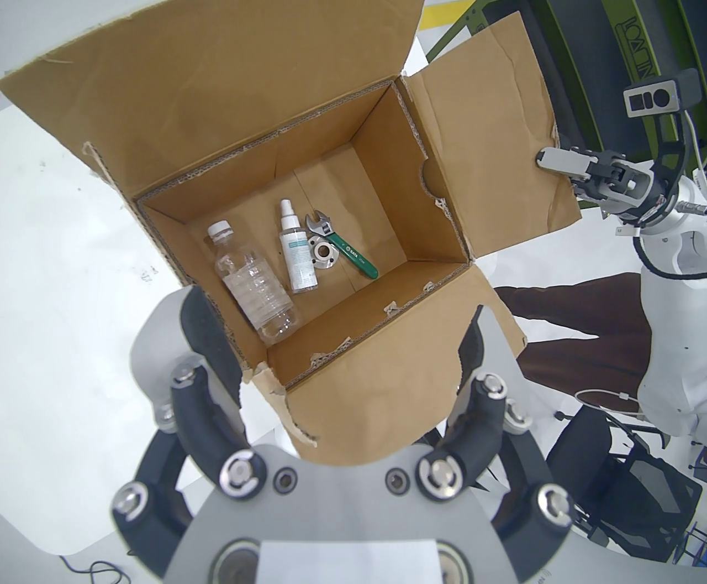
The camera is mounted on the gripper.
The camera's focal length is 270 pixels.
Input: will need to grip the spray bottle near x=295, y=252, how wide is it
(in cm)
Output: 3.8cm
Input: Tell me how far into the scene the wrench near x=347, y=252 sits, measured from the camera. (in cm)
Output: 42.0cm
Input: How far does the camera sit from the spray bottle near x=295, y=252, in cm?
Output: 37.9cm
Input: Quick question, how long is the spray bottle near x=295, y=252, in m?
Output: 0.134m
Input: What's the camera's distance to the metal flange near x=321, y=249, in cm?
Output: 41.7cm
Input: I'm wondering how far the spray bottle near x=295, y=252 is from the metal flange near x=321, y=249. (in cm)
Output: 5.2cm
